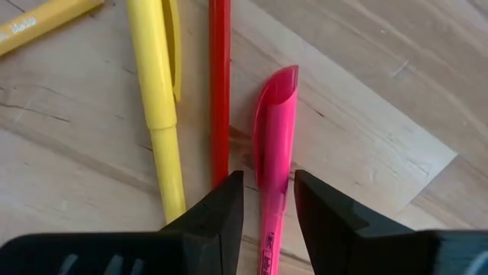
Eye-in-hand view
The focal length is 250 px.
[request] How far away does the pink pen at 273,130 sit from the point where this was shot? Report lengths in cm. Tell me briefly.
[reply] Approximately 9.9 cm.
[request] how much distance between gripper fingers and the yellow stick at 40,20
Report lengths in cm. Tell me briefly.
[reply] I estimate 10.4 cm.
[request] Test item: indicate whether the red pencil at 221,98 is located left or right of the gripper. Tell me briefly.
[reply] Easy: left.
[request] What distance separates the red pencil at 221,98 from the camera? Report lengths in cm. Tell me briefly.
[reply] Its depth is about 9.8 cm.
